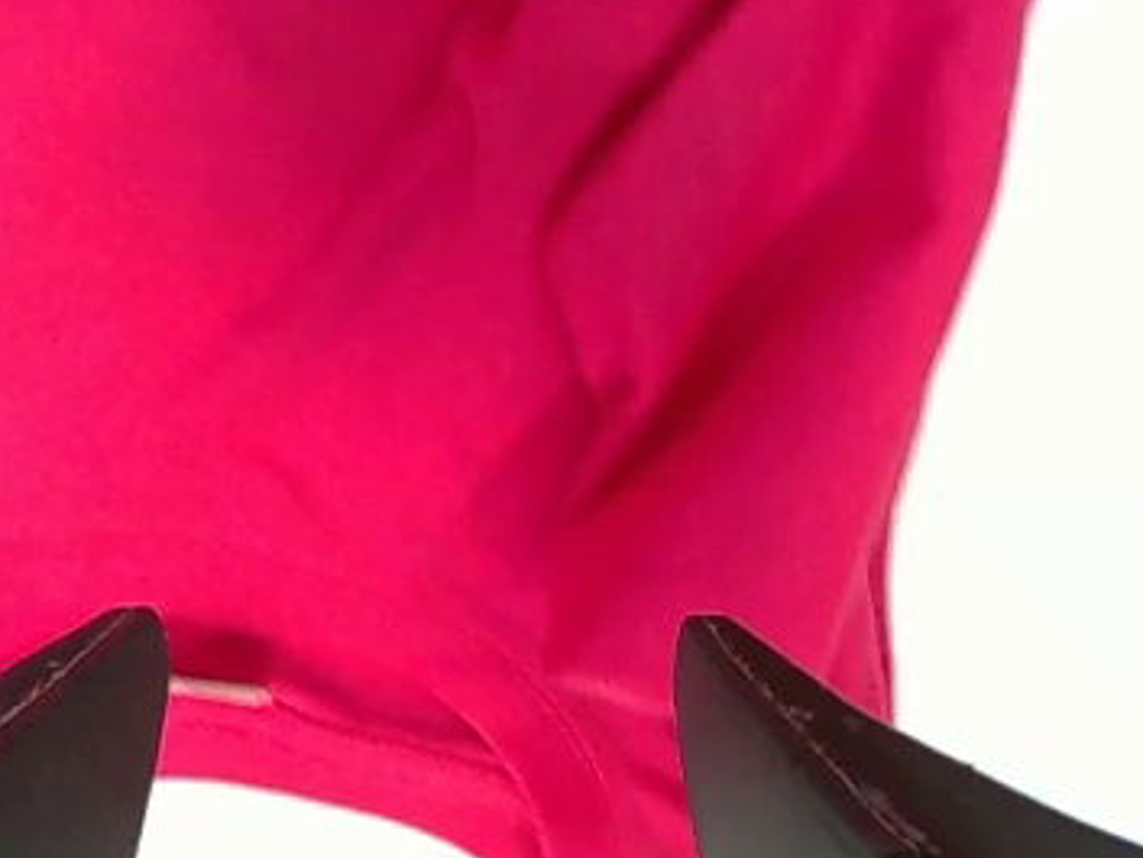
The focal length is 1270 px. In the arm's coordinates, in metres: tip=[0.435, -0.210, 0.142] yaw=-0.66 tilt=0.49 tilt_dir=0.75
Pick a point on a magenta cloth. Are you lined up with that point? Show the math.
Magenta cloth: pixel (344, 182)
Going straight down, the gripper lands at: (393, 353)
Error right in the picture ≈ -0.009 m
Error up in the picture ≈ 0.034 m
Picture right, in the arm's axes = (cos(yaw), sin(yaw)) = (cos(-0.66), sin(-0.66)) = (0.790, -0.613)
Picture up, in the arm's axes = (-sin(yaw), cos(yaw)) = (0.613, 0.790)
Move = error right · picture right + error up · picture up = -0.009 · (0.790, -0.613) + 0.034 · (0.613, 0.790) = (0.014, 0.032) m
Target = tip + move = (0.435, -0.210) + (0.014, 0.032) = (0.449, -0.178) m
Length of the move = √(0.014² + 0.032²) = 0.035 m
Lined up (within 0.02 m)? 0.035 ≥ 0.02, so no
